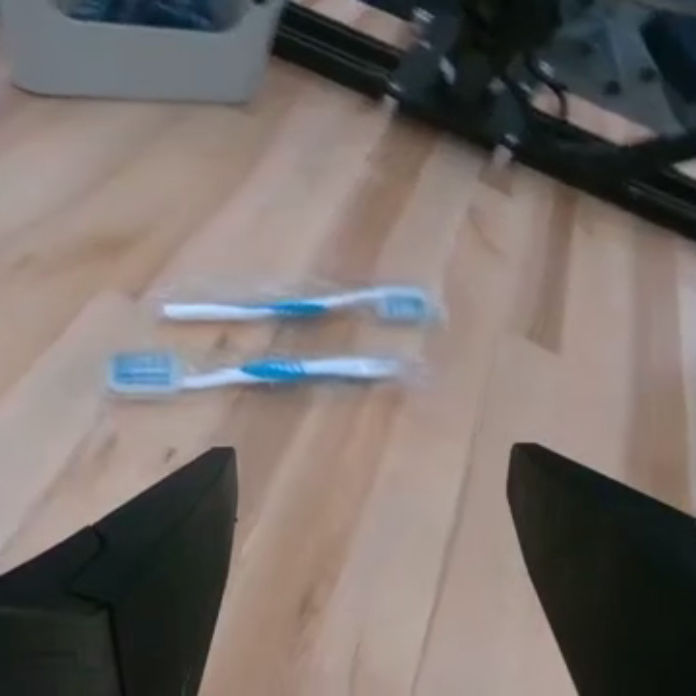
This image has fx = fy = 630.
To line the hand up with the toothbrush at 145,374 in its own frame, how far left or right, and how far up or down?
9.6 centimeters left, 5.6 centimeters down
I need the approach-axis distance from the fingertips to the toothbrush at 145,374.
18.4 centimeters
